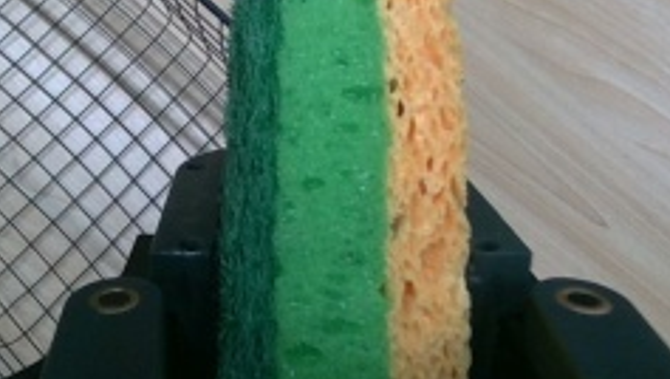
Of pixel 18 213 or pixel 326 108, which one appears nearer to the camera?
pixel 326 108

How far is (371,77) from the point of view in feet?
0.229

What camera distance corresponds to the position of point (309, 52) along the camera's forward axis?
2.72 inches

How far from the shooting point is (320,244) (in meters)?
0.066

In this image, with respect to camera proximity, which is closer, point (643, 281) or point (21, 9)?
point (21, 9)

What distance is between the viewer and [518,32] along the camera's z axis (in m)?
0.319

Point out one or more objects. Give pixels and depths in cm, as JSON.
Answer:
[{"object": "basket", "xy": [15, 173], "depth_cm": 25.2}, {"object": "sponge", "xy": [343, 233], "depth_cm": 6.7}]

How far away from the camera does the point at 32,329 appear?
24.1 centimetres

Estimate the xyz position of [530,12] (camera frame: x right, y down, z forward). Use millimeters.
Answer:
(98, -91, 322)

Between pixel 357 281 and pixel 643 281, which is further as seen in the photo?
pixel 643 281

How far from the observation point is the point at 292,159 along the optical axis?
0.067 meters

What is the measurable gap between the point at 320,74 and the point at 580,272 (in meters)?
0.259

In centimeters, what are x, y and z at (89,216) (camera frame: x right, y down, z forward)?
(-10.6, 1.2, 25.5)

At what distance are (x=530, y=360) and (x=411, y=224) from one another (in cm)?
2.2

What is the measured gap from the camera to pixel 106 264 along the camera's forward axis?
0.829ft

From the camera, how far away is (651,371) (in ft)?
0.214
